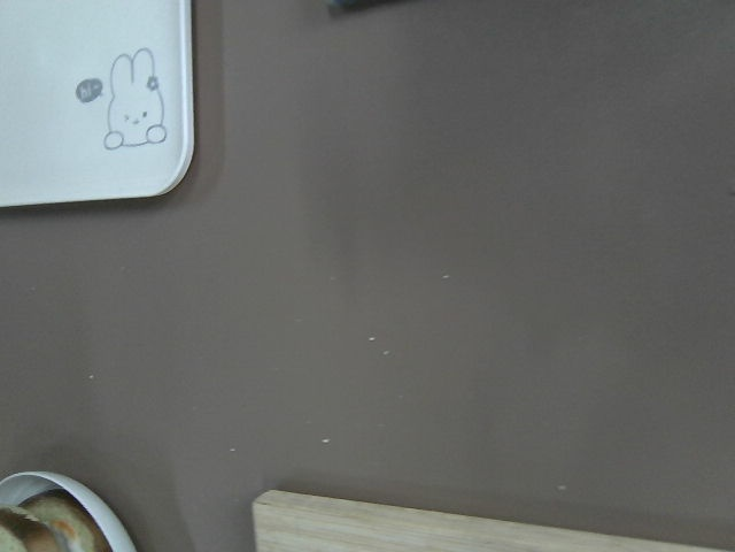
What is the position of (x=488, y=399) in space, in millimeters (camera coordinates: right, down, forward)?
(61, 64, 272)

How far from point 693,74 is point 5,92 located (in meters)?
0.471

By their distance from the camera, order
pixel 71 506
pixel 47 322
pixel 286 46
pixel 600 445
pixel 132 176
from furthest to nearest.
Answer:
1. pixel 47 322
2. pixel 71 506
3. pixel 132 176
4. pixel 286 46
5. pixel 600 445

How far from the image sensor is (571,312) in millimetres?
252

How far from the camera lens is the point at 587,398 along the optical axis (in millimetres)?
251

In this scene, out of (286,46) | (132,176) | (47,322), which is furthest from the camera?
(47,322)

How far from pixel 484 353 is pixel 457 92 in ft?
0.437

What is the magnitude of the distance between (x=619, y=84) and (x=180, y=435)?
13.30 inches

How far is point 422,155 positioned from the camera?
279 mm

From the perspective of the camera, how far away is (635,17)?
23.3 cm

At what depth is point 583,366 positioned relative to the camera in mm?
251

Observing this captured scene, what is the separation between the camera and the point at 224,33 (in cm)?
33.1

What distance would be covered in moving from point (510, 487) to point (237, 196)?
22.9 centimetres

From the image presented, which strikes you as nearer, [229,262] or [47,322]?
[229,262]

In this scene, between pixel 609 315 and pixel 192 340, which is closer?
pixel 609 315

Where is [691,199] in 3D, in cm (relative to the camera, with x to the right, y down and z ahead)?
(13.8, -3.2, 22.7)

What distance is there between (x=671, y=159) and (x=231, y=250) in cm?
24.7

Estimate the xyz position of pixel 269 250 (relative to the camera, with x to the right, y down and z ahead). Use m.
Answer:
(-0.061, -0.015, 0.326)

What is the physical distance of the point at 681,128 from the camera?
0.746 feet

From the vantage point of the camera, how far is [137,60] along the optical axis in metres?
0.358

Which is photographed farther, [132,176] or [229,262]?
[132,176]

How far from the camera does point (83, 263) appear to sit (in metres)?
0.401

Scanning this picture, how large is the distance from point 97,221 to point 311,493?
0.249 m
